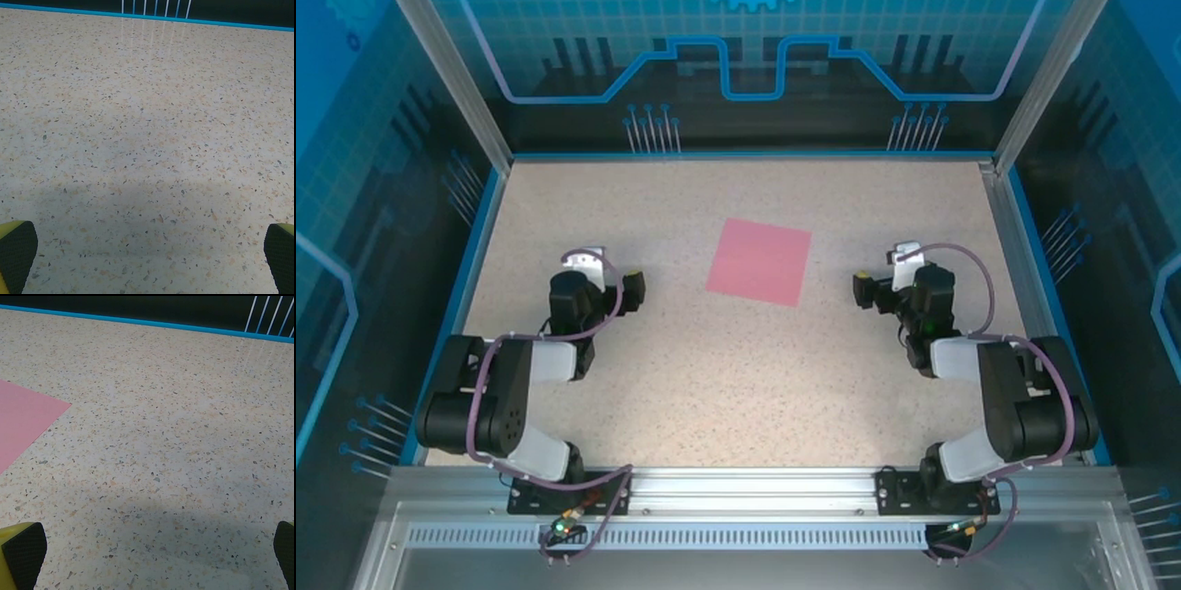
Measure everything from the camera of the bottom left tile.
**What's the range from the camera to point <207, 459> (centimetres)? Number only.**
21.5

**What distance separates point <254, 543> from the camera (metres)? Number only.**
0.168

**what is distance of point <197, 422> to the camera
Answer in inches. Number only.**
9.6

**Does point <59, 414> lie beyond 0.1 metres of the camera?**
yes

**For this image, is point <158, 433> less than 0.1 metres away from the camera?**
no

